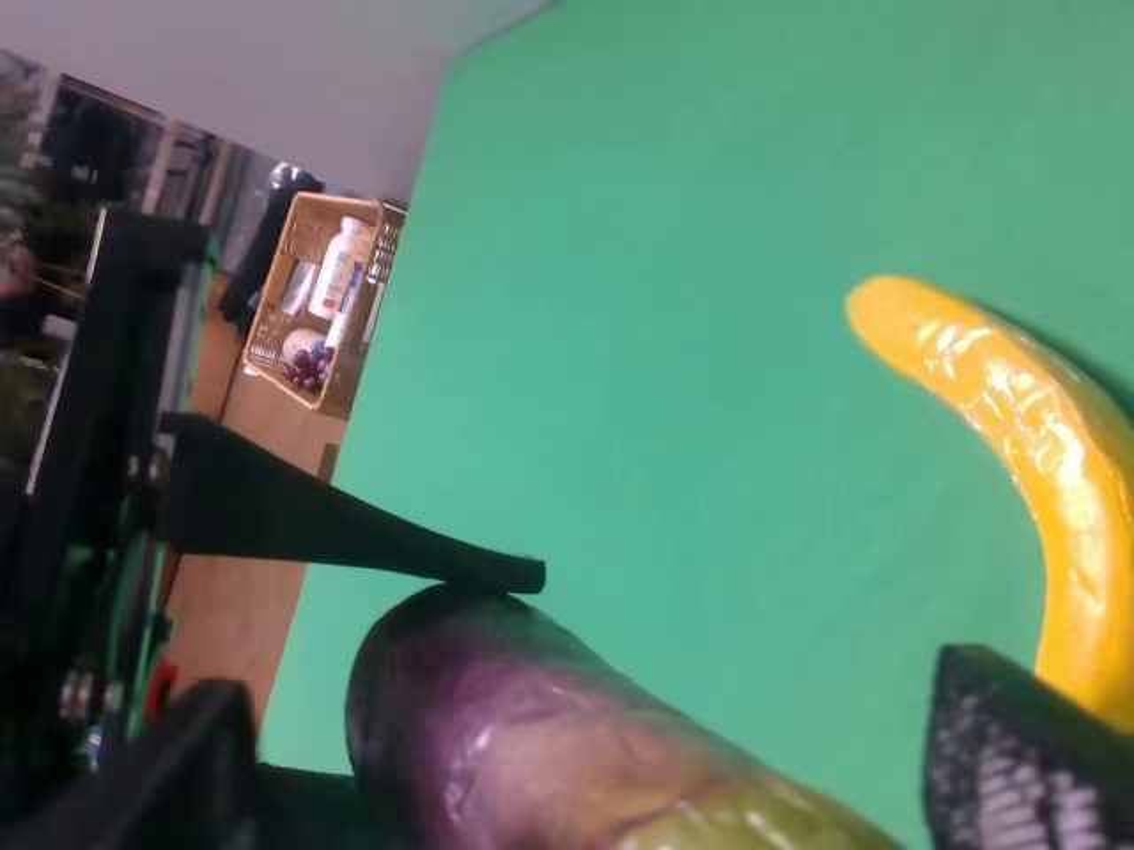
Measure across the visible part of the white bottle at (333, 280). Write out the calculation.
True span ≈ 11.1 cm
Opposite edges: (321, 317), (354, 218)
Apparent span = √((354 − 321)² + (317 − 218)²) = 104 px
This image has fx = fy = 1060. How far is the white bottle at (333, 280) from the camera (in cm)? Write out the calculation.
Distance = focal length × true span / apparent span = 1060 × 11.1 / 104 = 113.1 cm
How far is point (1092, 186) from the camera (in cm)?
37.0
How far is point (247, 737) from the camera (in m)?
0.12
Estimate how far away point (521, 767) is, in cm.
12.6
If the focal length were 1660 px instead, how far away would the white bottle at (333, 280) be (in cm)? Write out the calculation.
Distance = focal length × true span / apparent span = 1660 × 11.1 / 104 = 177.2 cm
